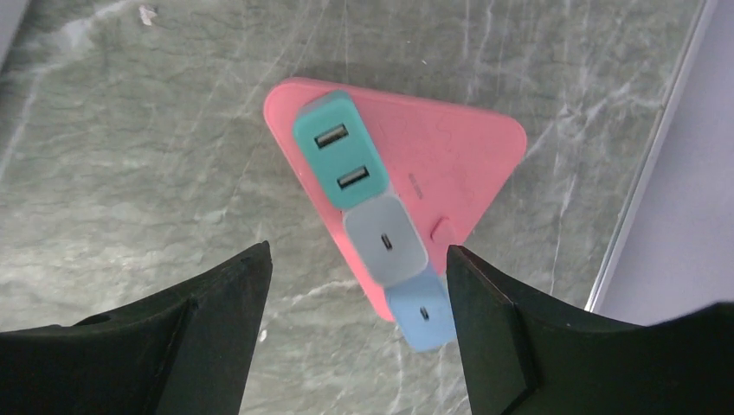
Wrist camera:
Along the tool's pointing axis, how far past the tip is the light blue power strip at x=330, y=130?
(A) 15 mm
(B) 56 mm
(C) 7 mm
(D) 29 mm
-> (D) 29 mm
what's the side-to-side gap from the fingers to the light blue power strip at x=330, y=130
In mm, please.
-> 10 mm to the left
